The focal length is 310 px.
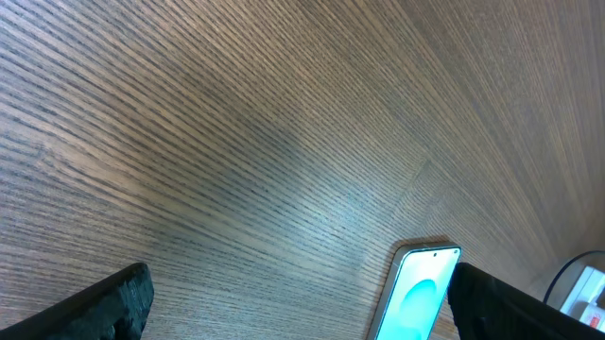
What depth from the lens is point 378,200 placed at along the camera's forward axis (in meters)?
0.184

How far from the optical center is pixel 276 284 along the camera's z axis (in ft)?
0.530

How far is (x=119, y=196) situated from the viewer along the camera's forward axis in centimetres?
11.0

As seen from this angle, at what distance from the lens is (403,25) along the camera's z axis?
6.06 inches

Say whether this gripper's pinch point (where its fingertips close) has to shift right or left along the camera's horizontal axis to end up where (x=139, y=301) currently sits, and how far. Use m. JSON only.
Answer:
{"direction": "left", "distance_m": 0.046}

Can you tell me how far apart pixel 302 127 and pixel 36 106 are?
9.4 centimetres

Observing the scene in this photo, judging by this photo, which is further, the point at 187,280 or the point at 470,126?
the point at 470,126

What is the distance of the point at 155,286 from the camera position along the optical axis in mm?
127

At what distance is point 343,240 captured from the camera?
0.178 metres

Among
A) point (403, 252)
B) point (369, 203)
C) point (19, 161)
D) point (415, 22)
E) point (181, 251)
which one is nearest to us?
point (19, 161)

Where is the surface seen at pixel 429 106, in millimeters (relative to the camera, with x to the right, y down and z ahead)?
(75, -38, 182)

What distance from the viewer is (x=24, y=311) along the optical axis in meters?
0.105

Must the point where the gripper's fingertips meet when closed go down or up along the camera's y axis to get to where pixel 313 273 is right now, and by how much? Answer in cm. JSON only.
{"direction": "down", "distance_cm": 2.5}

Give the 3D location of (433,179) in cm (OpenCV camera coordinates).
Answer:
(8.8, 0.6, 20.7)

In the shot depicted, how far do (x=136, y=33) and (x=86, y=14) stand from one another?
0.044 ft

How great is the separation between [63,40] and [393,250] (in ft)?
0.654

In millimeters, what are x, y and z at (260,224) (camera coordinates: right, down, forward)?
(-20, 25, 145)

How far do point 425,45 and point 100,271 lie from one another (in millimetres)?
186

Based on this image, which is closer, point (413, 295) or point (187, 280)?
point (187, 280)

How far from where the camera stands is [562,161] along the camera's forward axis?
1.044 feet

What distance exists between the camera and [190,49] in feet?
0.355

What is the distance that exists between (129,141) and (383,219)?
0.145m

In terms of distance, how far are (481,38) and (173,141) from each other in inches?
7.50

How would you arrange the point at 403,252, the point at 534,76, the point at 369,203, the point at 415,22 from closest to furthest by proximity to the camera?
the point at 415,22
the point at 369,203
the point at 403,252
the point at 534,76

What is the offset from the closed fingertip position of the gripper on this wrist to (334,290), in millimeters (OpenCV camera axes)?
(20, 40, 92)

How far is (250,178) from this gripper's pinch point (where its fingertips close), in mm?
55

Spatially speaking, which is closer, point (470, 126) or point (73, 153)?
point (73, 153)
